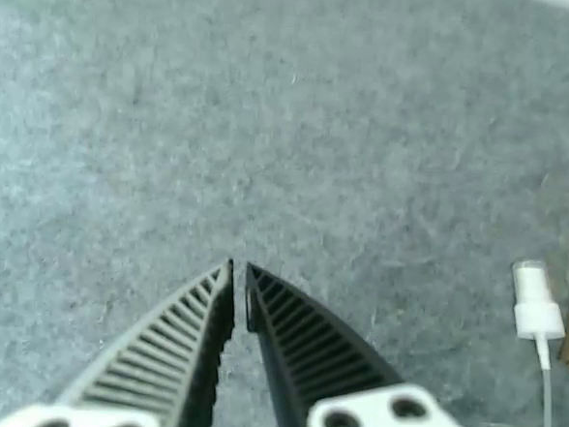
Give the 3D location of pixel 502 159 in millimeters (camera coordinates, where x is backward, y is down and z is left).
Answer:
(-277, -34, -138)

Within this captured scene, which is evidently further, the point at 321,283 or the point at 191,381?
the point at 321,283

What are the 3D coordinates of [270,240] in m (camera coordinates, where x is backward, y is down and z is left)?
(-0.252, 0.016, 0.008)

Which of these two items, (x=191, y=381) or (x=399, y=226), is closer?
(x=191, y=381)

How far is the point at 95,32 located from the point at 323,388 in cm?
30.1

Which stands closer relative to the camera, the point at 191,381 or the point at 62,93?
the point at 191,381

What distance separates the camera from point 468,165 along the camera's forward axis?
0.900 feet

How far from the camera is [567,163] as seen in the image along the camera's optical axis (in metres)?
0.278

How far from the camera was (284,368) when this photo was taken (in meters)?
0.092

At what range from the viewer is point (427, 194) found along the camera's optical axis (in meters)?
0.266

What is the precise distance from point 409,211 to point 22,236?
226mm

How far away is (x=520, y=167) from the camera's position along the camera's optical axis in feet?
0.903

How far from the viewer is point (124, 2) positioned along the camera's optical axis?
0.312 meters

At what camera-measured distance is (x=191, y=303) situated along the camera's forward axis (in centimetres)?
11.0

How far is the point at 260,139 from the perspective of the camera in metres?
0.276

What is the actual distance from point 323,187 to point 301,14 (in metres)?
0.138

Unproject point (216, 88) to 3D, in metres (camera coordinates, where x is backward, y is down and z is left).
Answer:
(-0.289, -0.083, 0.045)

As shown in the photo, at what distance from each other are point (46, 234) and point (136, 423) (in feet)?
0.701

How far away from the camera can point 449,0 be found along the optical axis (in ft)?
1.047

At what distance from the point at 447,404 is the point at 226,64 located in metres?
0.243

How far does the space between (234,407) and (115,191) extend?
0.459 feet
